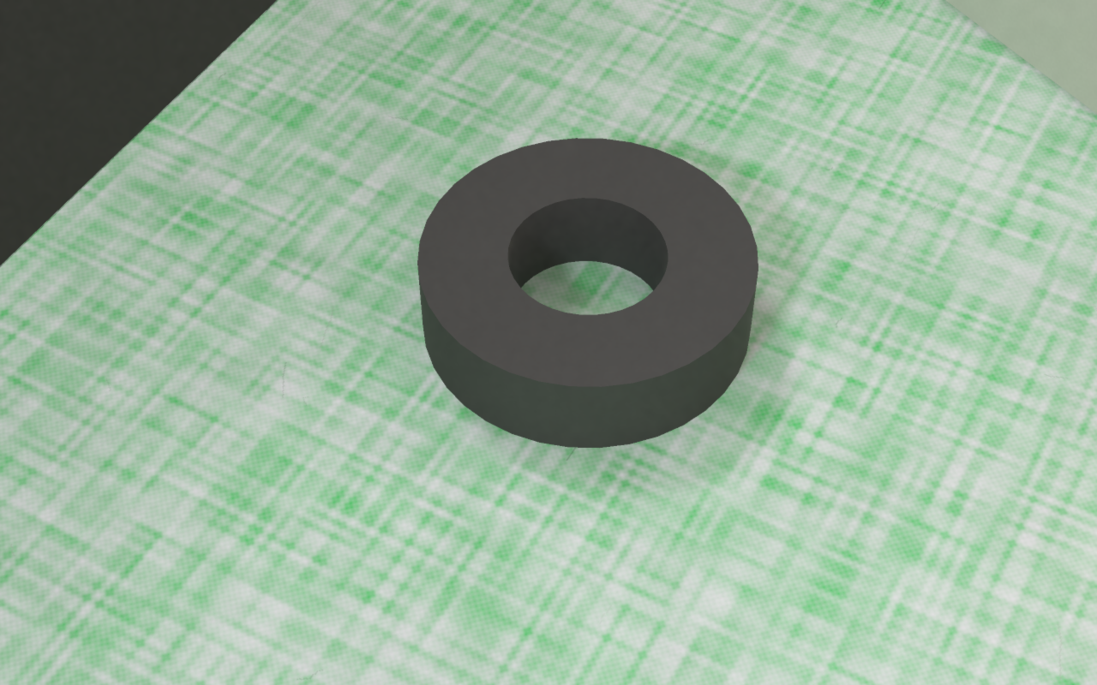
Prompt: Depth-wise, the spot at pixel (386, 321) or the spot at pixel (566, 14): which comes first?
Response: The spot at pixel (386, 321).

Prompt: Depth-wise, the spot at pixel (407, 132) or the spot at pixel (499, 339): which comes first?
Response: The spot at pixel (499, 339).

Prompt: What's the camera's distance to the spot at pixel (612, 261) (meters)?
Response: ~0.376 metres.

Prompt: Depth reading at the spot at pixel (279, 191) (meters)?
Response: ~0.391 metres.

Prompt: camera to the spot at pixel (488, 210) distance pls
In meters, please.
Response: ~0.361 metres.

